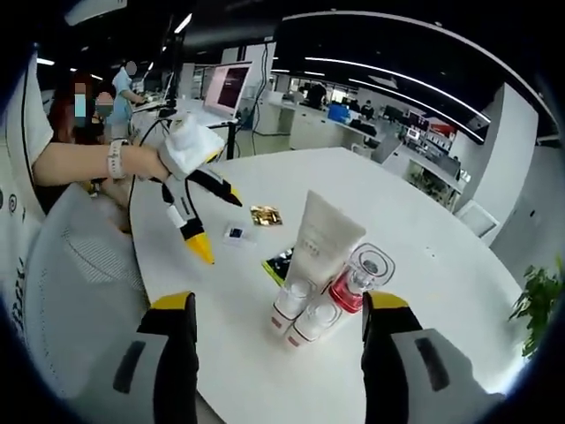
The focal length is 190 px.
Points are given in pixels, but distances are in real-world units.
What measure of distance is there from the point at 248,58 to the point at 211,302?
183.84 inches

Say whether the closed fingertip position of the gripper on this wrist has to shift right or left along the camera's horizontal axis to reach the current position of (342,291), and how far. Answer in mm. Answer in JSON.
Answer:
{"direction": "right", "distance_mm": 43}

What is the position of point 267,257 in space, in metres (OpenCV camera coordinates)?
(-0.021, 0.081, 0.330)

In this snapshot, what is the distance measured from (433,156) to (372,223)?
4.587 m

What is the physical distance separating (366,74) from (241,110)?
11.993 feet

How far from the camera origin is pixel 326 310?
142mm

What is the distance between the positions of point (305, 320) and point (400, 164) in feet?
7.734

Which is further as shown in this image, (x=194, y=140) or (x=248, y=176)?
(x=248, y=176)

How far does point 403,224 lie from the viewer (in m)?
0.500

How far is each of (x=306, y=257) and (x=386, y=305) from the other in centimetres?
9.6

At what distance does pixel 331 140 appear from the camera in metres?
2.492

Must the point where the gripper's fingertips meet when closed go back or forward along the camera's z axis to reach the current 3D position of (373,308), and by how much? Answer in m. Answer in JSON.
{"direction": "back", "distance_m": 0.044}

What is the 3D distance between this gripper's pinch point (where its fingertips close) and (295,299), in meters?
0.030

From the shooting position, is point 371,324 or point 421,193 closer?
point 371,324

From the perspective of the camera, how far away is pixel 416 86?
3093 millimetres

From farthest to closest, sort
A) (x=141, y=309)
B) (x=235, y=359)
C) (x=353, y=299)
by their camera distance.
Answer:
(x=141, y=309) > (x=235, y=359) > (x=353, y=299)

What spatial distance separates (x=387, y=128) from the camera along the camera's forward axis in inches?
155.44

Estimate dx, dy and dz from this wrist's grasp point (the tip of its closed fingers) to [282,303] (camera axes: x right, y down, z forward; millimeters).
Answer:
(-8, 31, 35)

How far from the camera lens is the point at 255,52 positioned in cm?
311.9

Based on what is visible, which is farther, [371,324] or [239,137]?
[239,137]

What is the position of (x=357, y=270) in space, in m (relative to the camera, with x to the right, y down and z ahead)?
(0.061, 0.045, 0.132)

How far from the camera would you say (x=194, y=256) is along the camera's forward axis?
0.299 meters

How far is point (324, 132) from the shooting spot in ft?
8.212

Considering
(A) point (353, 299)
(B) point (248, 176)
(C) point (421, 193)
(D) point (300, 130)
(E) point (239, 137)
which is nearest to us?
(A) point (353, 299)

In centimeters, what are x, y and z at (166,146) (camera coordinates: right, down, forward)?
(-14.8, -8.7, 20.2)

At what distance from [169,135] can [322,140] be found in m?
2.677

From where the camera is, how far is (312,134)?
265.8cm
